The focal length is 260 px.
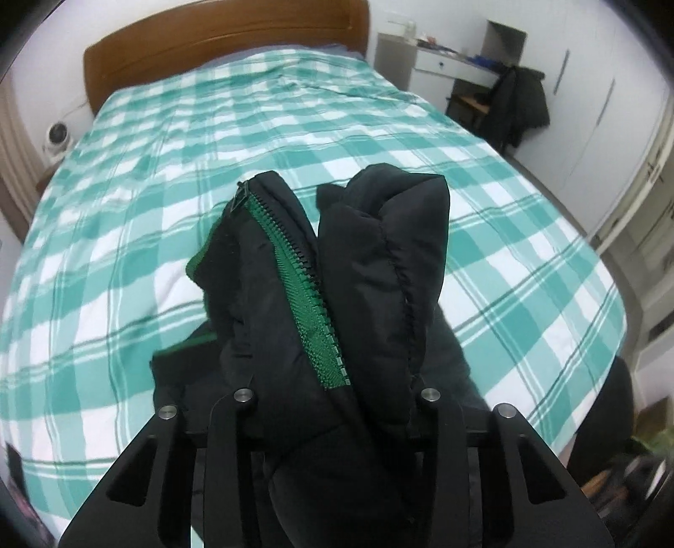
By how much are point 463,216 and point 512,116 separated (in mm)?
1636

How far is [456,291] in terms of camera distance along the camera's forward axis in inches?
14.05

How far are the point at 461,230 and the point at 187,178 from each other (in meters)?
0.574

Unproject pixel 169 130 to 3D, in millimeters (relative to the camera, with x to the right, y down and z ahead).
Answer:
(-561, -499, 641)

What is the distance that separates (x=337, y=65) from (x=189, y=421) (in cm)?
152.4

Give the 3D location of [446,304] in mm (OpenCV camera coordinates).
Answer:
(158, 38, 342)

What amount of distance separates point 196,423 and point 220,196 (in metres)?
0.457

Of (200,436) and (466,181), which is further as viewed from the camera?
(466,181)

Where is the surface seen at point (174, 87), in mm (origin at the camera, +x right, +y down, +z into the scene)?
(-760, -898, 797)

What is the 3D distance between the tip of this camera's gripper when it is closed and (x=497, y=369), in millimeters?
289

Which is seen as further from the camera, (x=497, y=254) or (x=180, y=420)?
(x=497, y=254)

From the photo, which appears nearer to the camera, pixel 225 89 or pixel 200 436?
pixel 200 436

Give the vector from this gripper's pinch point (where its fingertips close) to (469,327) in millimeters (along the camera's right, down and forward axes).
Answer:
(189, 35, 193)

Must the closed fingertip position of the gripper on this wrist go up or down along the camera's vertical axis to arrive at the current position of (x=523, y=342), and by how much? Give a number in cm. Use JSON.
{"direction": "down", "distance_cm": 6.6}

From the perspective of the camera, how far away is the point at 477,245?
16.47 inches

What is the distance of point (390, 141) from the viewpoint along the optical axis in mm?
617

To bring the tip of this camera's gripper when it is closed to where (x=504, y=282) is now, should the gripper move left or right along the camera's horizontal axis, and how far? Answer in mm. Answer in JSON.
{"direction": "right", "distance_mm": 289}

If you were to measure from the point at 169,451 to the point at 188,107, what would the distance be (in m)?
1.196

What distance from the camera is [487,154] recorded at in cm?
62.9

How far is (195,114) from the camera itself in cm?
73.5

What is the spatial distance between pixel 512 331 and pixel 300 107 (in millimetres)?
914

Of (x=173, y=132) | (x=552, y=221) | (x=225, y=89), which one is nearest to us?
(x=552, y=221)

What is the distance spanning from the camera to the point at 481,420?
0.066 meters

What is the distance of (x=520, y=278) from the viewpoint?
1.266 ft

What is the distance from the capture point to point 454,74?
122.5 centimetres

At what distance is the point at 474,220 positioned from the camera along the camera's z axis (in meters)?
0.463

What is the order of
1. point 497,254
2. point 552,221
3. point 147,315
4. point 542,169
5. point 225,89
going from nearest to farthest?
1. point 147,315
2. point 497,254
3. point 552,221
4. point 225,89
5. point 542,169
